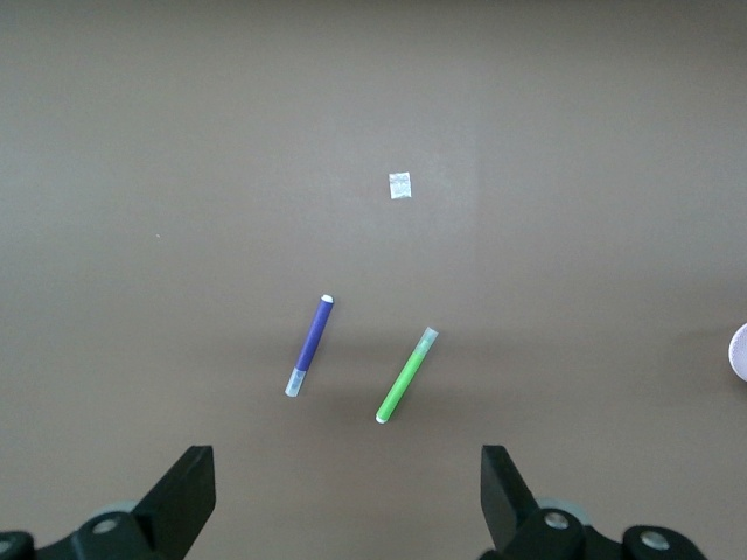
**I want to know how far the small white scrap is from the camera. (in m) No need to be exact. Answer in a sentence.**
I'd estimate 0.53m.

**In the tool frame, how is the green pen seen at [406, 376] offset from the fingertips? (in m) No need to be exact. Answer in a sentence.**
Move 0.05m right, 0.08m down and 0.37m forward.

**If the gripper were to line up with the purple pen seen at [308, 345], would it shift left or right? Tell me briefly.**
Going by the photo, left.

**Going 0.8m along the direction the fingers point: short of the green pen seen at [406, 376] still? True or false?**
false

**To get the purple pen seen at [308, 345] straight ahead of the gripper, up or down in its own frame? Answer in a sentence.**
It's down.

